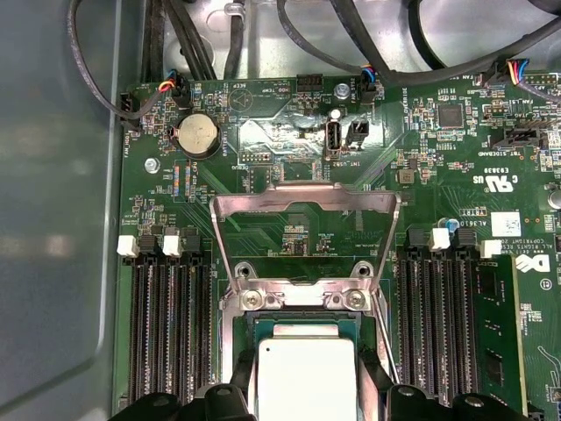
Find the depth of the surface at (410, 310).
approximately 15.6 centimetres
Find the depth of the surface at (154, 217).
approximately 17.0 centimetres
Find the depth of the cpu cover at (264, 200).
approximately 11.1 centimetres
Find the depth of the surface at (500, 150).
approximately 16.3 centimetres
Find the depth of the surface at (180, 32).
approximately 18.9 centimetres
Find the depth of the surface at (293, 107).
approximately 17.2 centimetres
